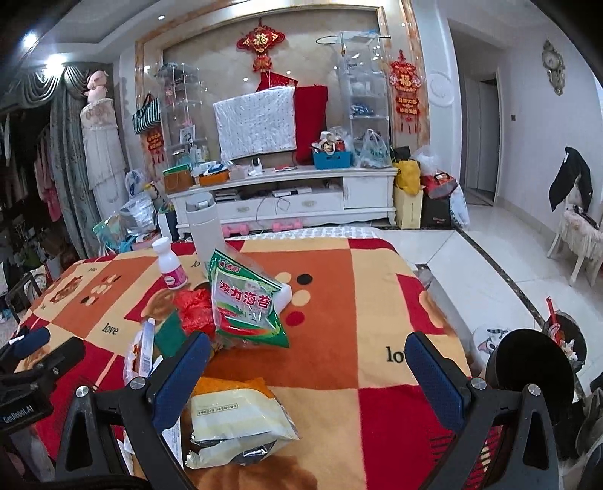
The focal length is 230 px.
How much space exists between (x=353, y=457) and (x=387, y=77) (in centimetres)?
227.4

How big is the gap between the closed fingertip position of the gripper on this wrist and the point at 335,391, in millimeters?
155

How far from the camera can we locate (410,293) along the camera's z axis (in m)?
0.37

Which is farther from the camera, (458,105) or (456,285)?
(458,105)

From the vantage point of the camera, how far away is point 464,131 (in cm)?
262.1

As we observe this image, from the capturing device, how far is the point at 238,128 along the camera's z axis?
1.79 meters

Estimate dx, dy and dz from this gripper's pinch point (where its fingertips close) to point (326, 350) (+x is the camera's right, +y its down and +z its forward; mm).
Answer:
(29, 72, 160)

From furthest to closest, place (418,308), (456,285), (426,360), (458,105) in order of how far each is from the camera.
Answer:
(458,105) → (456,285) → (418,308) → (426,360)

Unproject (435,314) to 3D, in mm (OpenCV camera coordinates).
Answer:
(212, 75, 324)

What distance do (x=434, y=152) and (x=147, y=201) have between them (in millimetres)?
2746

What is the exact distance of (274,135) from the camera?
1818 mm

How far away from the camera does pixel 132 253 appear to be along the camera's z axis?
0.64m

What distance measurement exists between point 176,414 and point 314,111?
84.46 inches

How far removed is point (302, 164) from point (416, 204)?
3.382 ft

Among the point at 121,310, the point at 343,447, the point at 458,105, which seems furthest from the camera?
the point at 458,105

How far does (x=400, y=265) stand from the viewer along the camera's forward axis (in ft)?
1.47

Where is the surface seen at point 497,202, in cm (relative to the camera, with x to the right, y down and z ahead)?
(281.4, -94.9, 240.2)

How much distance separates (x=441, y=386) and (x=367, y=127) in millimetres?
1953

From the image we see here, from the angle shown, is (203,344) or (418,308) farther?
(418,308)

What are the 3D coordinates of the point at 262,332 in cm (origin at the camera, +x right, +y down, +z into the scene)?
(-4.9, 7.8, 26.9)

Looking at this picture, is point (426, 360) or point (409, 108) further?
point (409, 108)

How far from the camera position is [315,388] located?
0.24 metres

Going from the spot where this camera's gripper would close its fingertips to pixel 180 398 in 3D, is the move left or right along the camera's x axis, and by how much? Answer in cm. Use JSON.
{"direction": "left", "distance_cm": 5.0}

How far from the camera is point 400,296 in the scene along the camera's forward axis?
36.5 cm

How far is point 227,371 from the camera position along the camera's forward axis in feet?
0.88

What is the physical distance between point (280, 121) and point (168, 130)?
3.736 feet

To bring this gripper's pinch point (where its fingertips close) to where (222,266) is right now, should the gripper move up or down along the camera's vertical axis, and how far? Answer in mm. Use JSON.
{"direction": "up", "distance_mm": 38}
